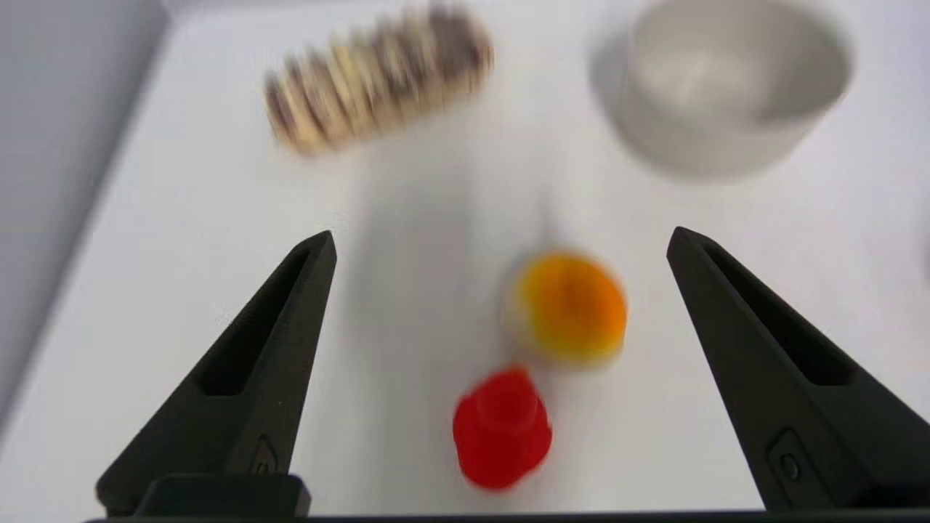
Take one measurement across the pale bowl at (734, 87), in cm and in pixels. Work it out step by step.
True size ≈ 14.0 cm
Opposite edges: (600, 90), (846, 90)
Size in pixels = 846 − 600 = 246 px
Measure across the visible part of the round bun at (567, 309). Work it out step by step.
True size ≈ 5.2 cm
Opposite edges: (544, 358), (591, 260)
Size in pixels = √((591 − 544)² + (358 − 260)²) = 109 px
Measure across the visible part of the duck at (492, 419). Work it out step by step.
True size ≈ 4.5 cm
Opposite edges: (476, 386), (522, 478)
Size in pixels = √((522 − 476)² + (478 − 386)²) = 103 px
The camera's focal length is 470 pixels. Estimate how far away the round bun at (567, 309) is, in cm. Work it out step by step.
Distance from the camera = focal length × true size ÷ size in pixels = 470 × 5.2 ÷ 109 = 22.4 cm
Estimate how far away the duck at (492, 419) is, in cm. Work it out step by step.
Distance from the camera = focal length × true size ÷ size in pixels = 470 × 4.5 ÷ 103 = 20.5 cm
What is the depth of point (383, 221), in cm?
29.2
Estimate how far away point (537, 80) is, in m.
0.338
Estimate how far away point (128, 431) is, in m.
0.244
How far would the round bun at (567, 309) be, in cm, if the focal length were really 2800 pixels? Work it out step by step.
Distance from the camera = focal length × true size ÷ size in pixels = 2800 × 5.2 ÷ 109 = 133.6 cm
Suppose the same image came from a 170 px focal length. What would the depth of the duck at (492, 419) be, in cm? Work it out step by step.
Distance from the camera = focal length × true size ÷ size in pixels = 170 × 4.5 ÷ 103 = 7.4 cm
